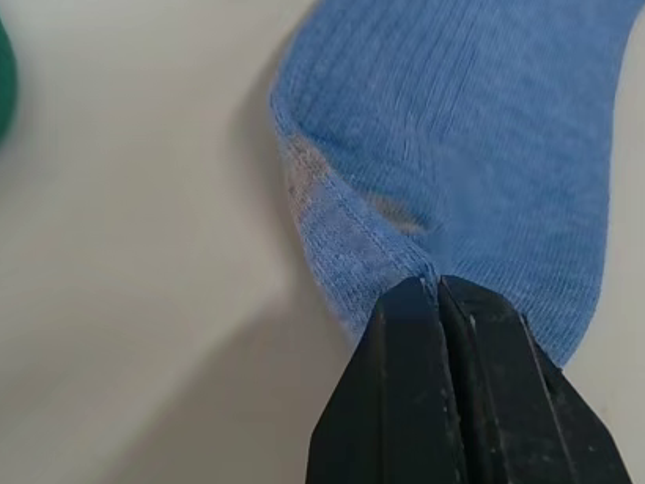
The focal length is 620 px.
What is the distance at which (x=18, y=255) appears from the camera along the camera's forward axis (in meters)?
0.101

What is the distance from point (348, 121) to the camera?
11.9 cm

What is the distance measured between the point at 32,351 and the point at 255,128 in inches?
2.17

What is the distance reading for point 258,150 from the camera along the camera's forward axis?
12.1cm

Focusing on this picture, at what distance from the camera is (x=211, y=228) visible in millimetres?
113

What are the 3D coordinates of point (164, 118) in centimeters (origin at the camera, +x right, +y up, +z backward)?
(-2.8, 2.2, -11.6)

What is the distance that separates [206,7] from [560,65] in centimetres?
8.6

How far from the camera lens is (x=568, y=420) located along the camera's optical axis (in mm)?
63

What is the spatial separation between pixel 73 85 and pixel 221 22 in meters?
0.032

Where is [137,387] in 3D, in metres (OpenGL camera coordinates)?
(-0.029, -0.023, -0.102)

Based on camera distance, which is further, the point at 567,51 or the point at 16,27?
the point at 567,51

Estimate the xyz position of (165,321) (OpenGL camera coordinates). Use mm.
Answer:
(-26, -13, -106)

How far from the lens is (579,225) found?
13.6 cm

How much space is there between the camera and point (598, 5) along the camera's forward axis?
6.48 inches

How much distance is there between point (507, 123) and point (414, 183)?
0.032m

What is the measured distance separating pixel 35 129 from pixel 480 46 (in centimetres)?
9.4

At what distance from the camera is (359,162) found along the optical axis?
117mm

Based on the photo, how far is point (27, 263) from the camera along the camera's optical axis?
10.1cm

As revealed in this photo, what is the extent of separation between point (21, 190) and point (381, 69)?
7.0 cm

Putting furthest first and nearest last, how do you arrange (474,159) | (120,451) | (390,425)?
1. (474,159)
2. (120,451)
3. (390,425)

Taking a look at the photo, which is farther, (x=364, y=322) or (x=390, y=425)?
(x=364, y=322)

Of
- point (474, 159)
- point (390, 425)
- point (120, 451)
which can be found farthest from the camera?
point (474, 159)

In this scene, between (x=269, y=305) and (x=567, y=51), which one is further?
(x=567, y=51)
